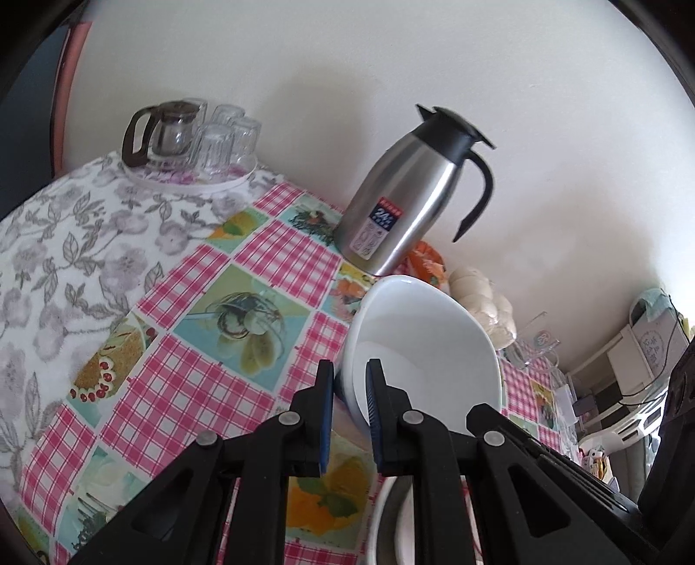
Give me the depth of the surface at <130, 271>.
Along the camera's viewing axis, the surface at <130, 271> is 0.221 metres out.

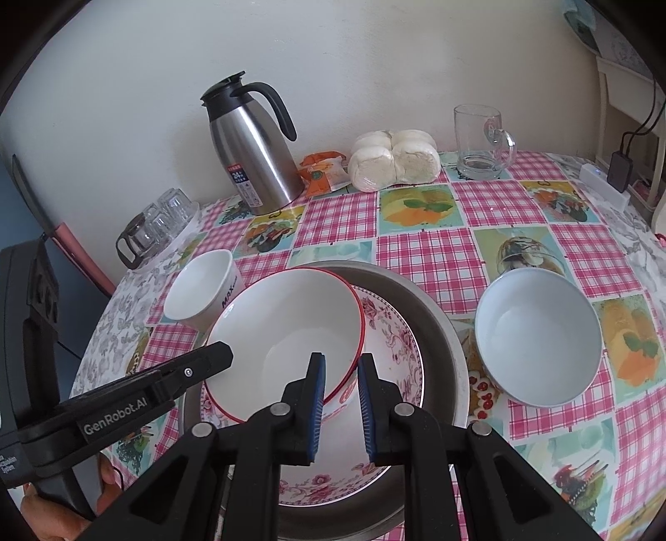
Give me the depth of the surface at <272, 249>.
Along the camera's viewing axis, the surface at <272, 249> is 0.380 metres out.

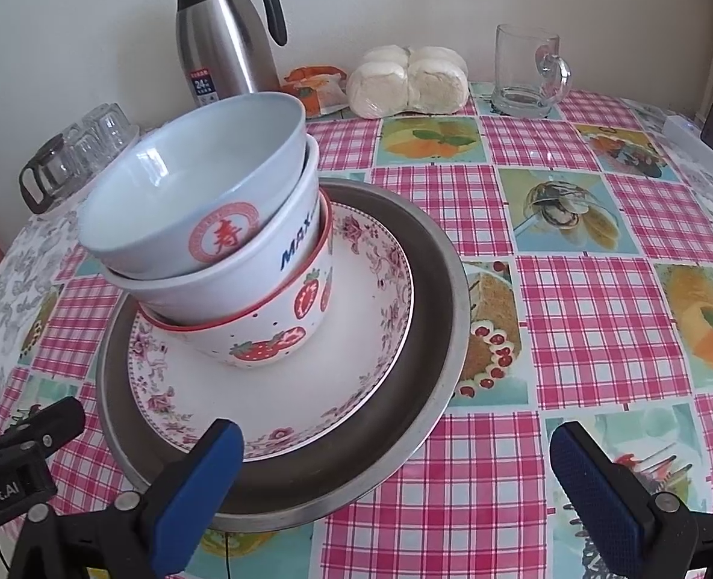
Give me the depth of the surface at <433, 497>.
Along the camera's viewing axis, the surface at <433, 497> is 0.174 metres out.

